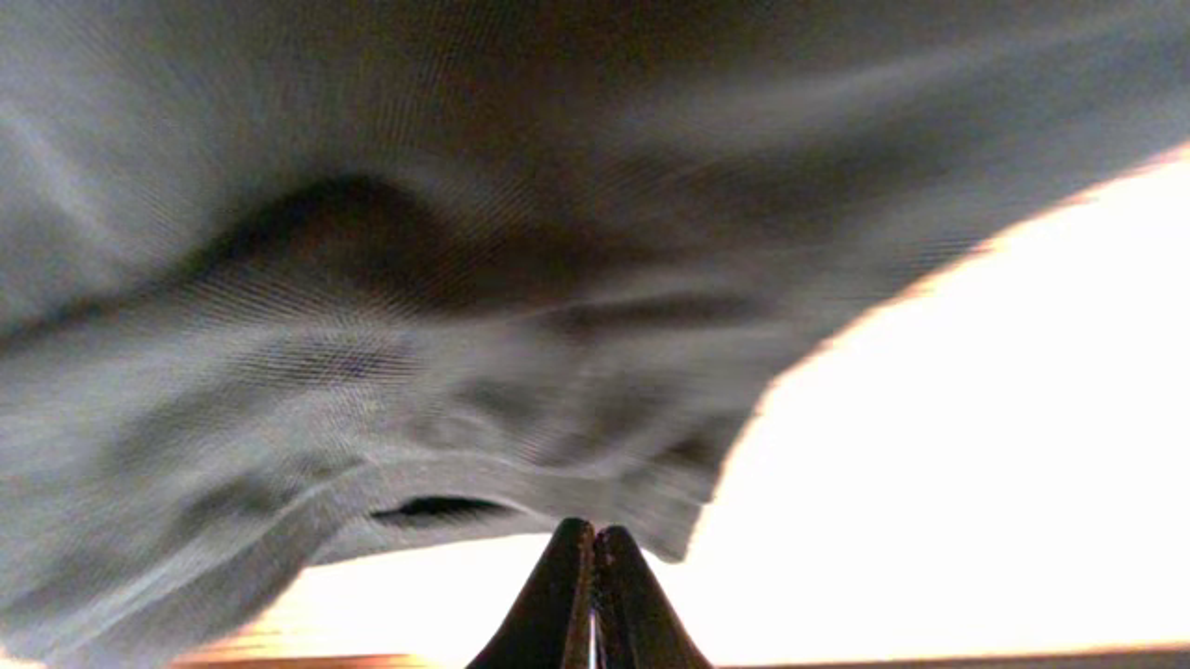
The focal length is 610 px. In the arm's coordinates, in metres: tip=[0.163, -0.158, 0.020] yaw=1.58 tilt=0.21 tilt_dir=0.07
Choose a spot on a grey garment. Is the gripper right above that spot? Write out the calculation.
Grey garment: at (436, 248)
Spot straight below the gripper: (592, 434)
Error right in the picture ≈ -0.024 m
Error up in the picture ≈ 0.039 m
Picture right, in the arm's axes = (cos(yaw), sin(yaw)) = (cos(1.58), sin(1.58)) = (-0.009, 1.000)
Picture up, in the arm's axes = (-sin(yaw), cos(yaw)) = (-1.000, -0.009)
Move = error right × picture right + error up × picture up = -0.024 × (-0.009, 1.000) + 0.039 × (-1.000, -0.009) = (-0.039, -0.024) m
New position = tip + move = (0.163, -0.158) + (-0.039, -0.024) = (0.124, -0.182) m
Distance to move = √((-0.039)² + (-0.024)²) = 0.046 m
Lined up (within 0.02 m)? 0.046 ≥ 0.02, so no
